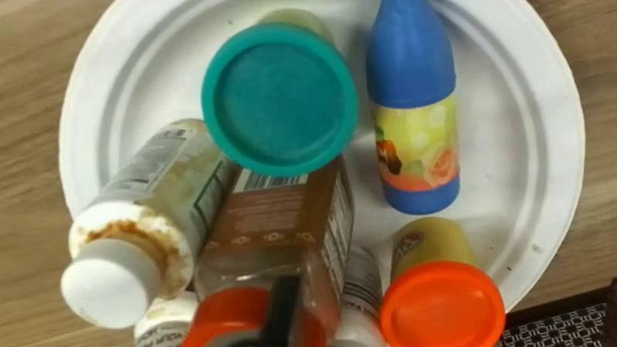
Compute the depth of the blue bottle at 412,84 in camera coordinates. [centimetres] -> Approximately 19.9cm.
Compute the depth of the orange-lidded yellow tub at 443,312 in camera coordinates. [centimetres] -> Approximately 22.3cm.
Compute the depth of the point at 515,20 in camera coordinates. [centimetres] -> Approximately 20.6cm.
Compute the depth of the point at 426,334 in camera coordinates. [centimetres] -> Approximately 22.5cm.
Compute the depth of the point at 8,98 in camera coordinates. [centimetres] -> Approximately 25.2cm.
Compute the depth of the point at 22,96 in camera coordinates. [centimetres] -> Approximately 25.2cm.
